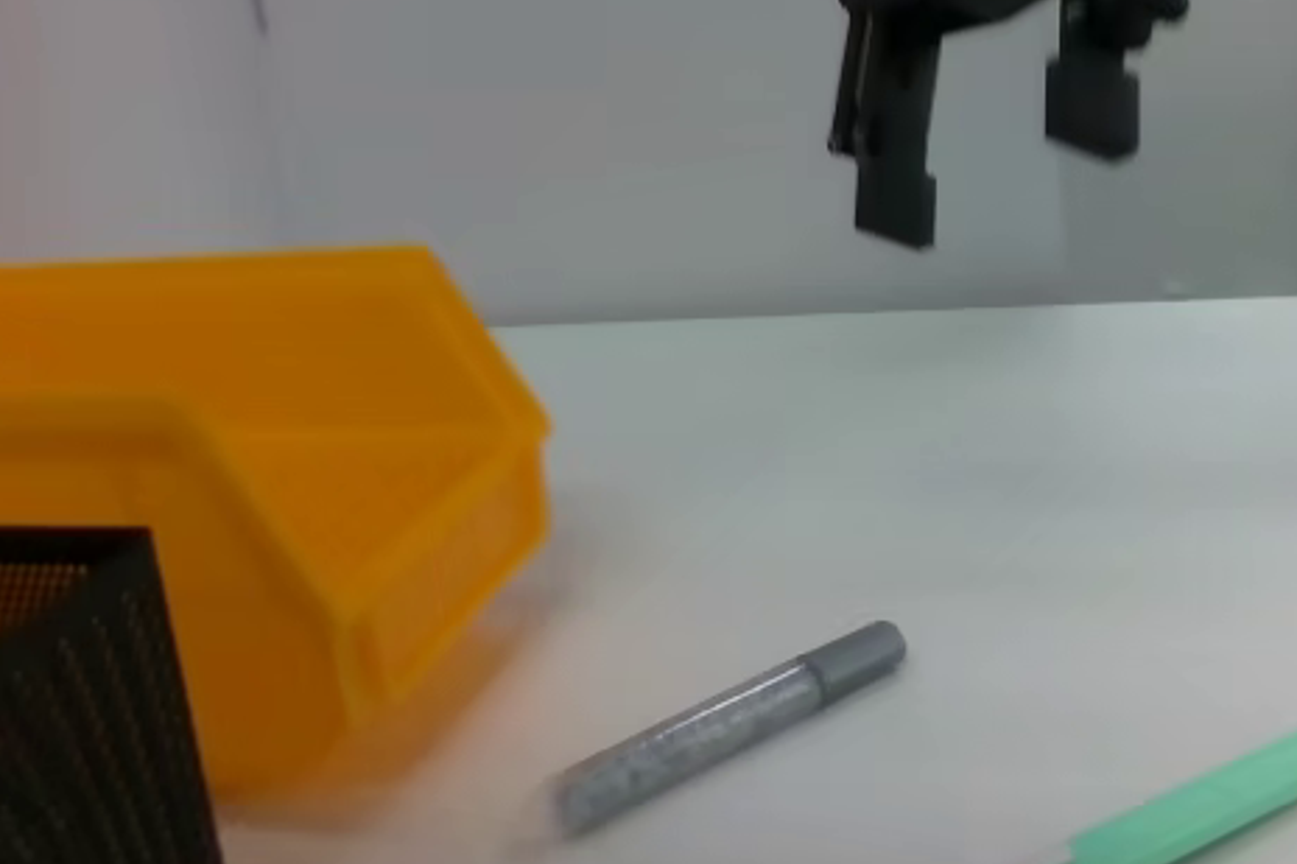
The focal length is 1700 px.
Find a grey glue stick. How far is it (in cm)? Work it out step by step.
Position in the image: (733, 731)
Endpoints: (543, 818), (903, 637)
Size in the image = √((903 - 543)² + (818 - 637)²) = 403 px
Actual size ≈ 11.2 cm
Depth = focal length × actual size / size in the image = 1700 × 11.2 / 403 = 47.2 cm
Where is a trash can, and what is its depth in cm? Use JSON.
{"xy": [132, 420], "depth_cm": 41.8}
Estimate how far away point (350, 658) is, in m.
0.419
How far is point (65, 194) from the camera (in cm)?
73.0
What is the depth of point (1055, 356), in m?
0.710
